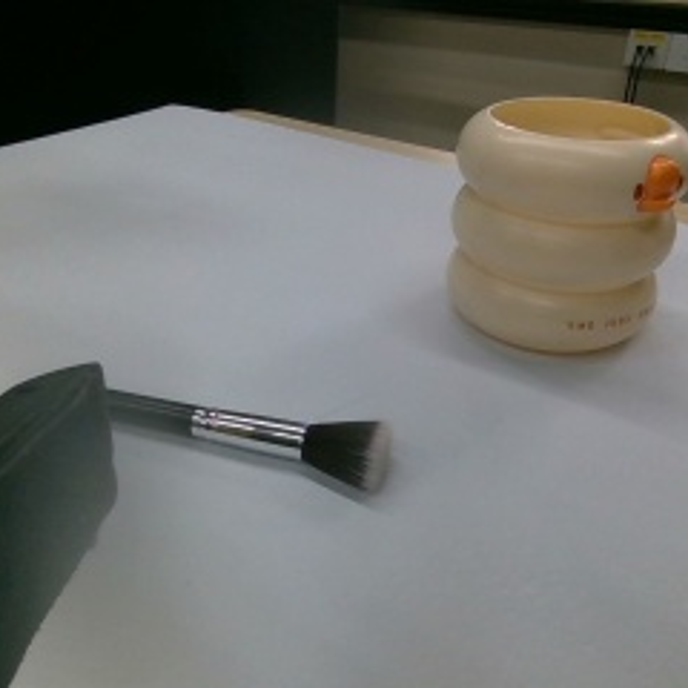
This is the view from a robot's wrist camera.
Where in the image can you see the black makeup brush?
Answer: (253,428)
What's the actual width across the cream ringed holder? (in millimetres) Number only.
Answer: 97
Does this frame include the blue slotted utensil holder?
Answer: Nope.
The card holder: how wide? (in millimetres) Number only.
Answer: Card holder not found.
